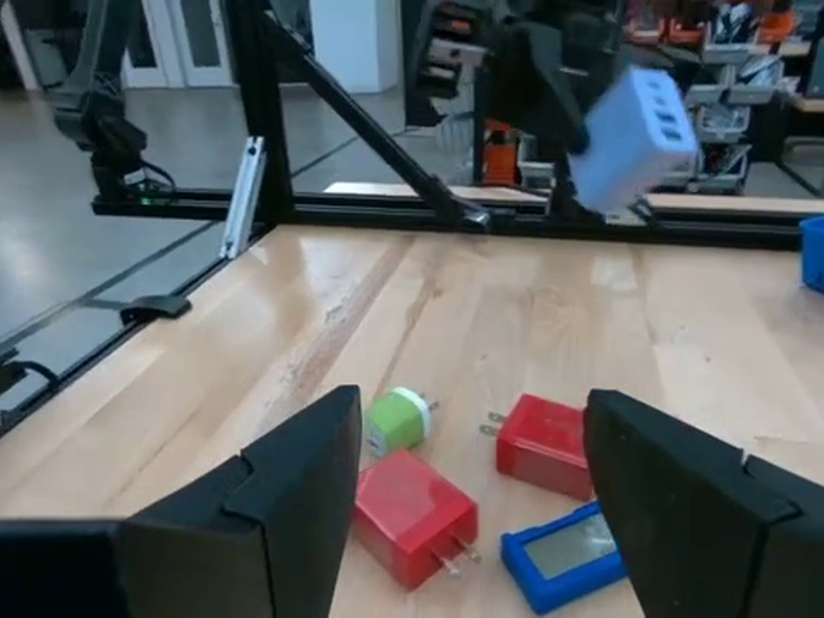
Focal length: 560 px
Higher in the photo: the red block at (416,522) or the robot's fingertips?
The robot's fingertips are higher in the photo.
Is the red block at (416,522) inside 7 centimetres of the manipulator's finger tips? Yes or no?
No.
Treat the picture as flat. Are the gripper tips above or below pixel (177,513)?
In the picture, the gripper tips are above pixel (177,513).
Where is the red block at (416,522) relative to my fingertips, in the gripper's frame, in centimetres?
1 centimetre to the left / 13 centimetres down / 11 centimetres forward.
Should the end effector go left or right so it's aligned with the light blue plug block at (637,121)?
Right.
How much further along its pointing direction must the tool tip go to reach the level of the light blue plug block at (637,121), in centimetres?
Roughly 17 centimetres.
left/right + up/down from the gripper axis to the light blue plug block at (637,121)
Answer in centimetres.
9 centimetres to the right / 5 centimetres up.
